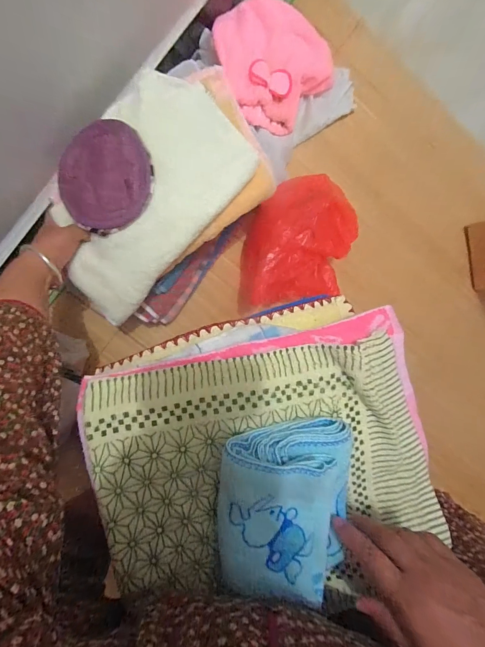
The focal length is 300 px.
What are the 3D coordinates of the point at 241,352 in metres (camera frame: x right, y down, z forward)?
(-0.001, 0.031, 0.323)

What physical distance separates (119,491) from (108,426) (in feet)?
0.216

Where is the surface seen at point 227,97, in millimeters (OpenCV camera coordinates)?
(-22, -332, 439)

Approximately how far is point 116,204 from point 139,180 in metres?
0.043

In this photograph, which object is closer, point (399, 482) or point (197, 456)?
point (197, 456)

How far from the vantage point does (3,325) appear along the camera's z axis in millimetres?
296

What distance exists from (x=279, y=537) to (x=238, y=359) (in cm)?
18.2

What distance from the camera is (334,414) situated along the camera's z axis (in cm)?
32.3

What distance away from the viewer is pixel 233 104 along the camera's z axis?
44.1 centimetres

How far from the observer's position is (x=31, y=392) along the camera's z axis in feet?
0.954

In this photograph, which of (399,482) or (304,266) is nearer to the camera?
(399,482)

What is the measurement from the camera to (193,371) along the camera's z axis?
1.000 ft

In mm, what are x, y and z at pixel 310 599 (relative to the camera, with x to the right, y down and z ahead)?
(65, 265, 287)

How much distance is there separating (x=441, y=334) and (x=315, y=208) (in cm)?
48.0

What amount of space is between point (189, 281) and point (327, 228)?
25.7 centimetres

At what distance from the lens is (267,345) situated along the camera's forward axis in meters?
0.329

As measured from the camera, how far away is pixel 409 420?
1.155 feet

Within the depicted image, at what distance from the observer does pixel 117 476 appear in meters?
0.295

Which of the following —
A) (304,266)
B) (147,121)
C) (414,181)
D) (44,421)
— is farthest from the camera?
(414,181)

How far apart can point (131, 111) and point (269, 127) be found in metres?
0.283

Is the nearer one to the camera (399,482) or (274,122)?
(399,482)

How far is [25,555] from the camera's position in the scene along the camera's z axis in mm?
207

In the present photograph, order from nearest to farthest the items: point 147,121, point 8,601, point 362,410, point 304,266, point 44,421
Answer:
point 8,601, point 44,421, point 362,410, point 147,121, point 304,266
